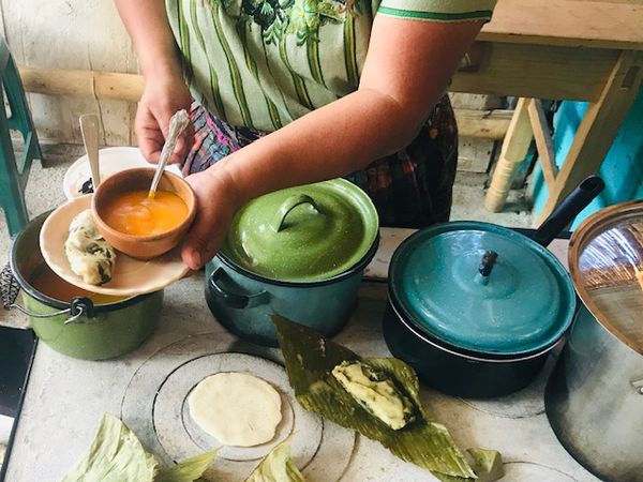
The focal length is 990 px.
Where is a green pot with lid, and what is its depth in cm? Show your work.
Position in the image: (294, 260)
Edges: (217, 318), (371, 202)
Apparent size = √((371 - 217)² + (318 - 202)²) = 193 px
Real size ≈ 25.0 cm
Depth = focal length × real size / apparent size = 990 × 25.0 / 193 = 128.2 cm
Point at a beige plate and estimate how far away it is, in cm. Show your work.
Position in the image: (124, 265)
Edges: (41, 231), (172, 283)
Apparent size = √((172 - 41)² + (283 - 231)²) = 141 px
Real size ≈ 16.5 cm
Depth = focal length × real size / apparent size = 990 × 16.5 / 141 = 115.9 cm
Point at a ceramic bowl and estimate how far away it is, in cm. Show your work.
Position in the image: (136, 184)
Edges: (92, 200), (191, 223)
Apparent size = √((191 - 92)² + (223 - 200)²) = 102 px
Real size ≈ 11.7 cm
Depth = focal length × real size / apparent size = 990 × 11.7 / 102 = 113.6 cm
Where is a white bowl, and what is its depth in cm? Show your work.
Position in the image: (107, 167)
Edges: (62, 181), (175, 164)
Apparent size = √((175 - 62)² + (181 - 164)²) = 114 px
Real size ≈ 19.4 cm
Depth = focal length × real size / apparent size = 990 × 19.4 / 114 = 168.5 cm
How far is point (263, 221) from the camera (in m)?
1.292
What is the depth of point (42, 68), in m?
2.491
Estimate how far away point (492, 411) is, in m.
1.308
